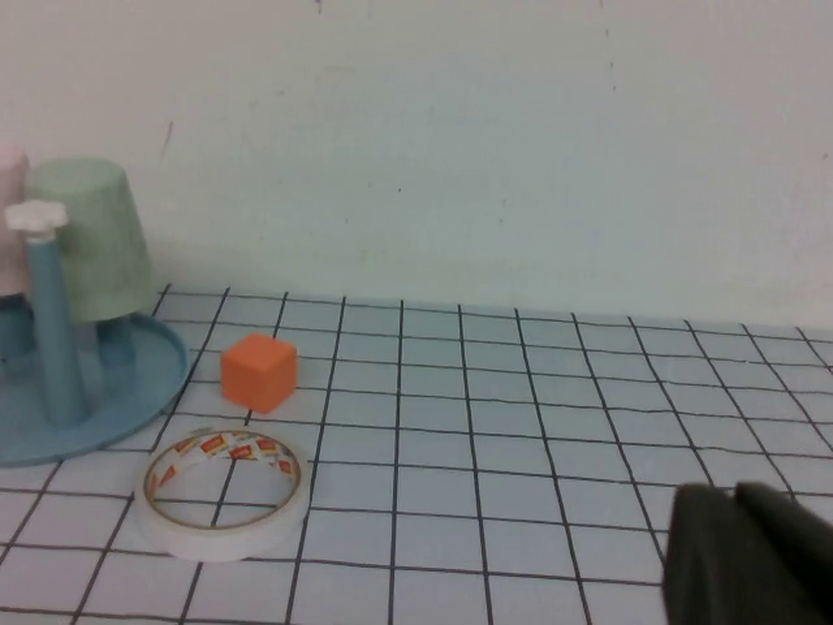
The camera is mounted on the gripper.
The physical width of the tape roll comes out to 3.1 inches.
